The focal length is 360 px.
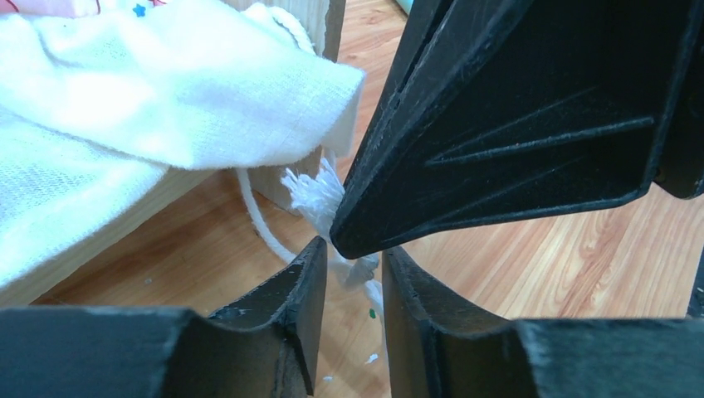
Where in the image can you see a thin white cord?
(257, 220)

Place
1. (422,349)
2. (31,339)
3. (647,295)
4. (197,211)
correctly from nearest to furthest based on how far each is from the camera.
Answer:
1. (31,339)
2. (422,349)
3. (197,211)
4. (647,295)

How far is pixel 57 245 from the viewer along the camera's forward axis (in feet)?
0.249

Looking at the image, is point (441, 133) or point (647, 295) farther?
point (647, 295)

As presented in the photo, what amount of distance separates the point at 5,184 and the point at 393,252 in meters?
0.099

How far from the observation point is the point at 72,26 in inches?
3.88

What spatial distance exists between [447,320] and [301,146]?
59mm

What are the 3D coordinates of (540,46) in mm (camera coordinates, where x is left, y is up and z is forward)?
(-36, 31, 71)

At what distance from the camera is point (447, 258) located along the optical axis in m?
0.246

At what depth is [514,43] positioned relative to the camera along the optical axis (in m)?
0.069

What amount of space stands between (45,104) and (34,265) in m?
0.042

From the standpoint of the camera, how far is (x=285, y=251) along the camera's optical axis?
22.3 centimetres

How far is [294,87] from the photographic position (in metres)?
0.087

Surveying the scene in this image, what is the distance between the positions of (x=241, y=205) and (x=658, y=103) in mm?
219

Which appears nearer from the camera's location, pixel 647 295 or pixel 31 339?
pixel 31 339

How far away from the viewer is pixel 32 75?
0.088 m

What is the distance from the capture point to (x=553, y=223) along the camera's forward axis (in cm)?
28.9

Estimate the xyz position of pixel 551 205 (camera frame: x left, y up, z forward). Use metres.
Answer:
(-0.050, -0.001, 0.092)
